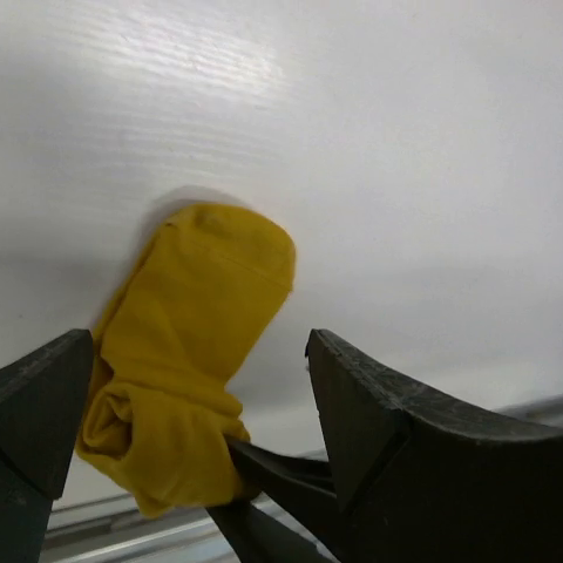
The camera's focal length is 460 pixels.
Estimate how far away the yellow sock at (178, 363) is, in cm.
18.9
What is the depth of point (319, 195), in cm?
23.6
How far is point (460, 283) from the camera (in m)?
0.329
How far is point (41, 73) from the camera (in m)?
0.156
